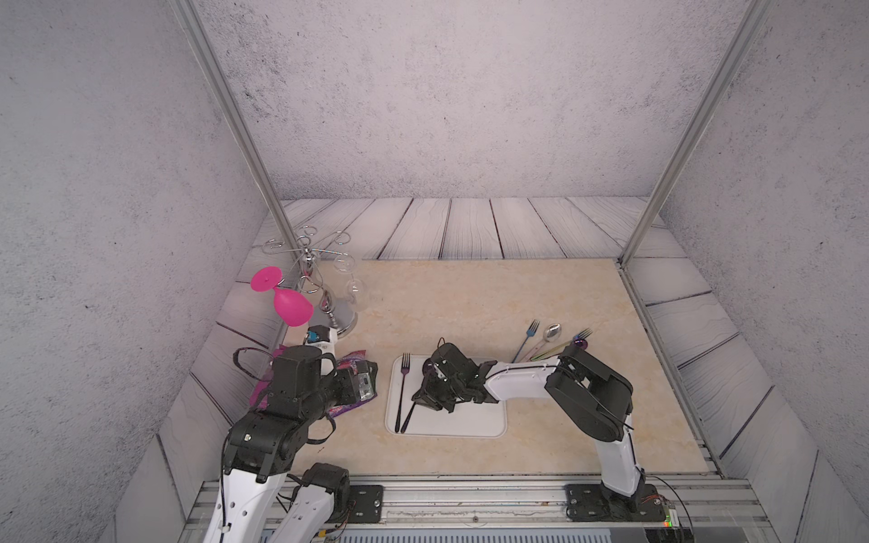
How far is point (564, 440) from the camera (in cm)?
84.0
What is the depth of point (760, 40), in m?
0.731
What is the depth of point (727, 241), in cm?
81.9
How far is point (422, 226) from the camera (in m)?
1.157
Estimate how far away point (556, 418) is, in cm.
87.2
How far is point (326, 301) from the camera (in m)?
0.996
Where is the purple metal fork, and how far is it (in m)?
(405, 358), 0.974 m
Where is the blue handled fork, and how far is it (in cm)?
(531, 330), 104.7 cm
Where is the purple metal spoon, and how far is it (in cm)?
(406, 421), 86.5 cm
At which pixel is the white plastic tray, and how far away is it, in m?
(465, 418), 0.862 m
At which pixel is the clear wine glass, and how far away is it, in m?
(359, 296), 0.955 m
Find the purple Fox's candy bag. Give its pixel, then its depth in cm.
(346, 360), 95.9 cm
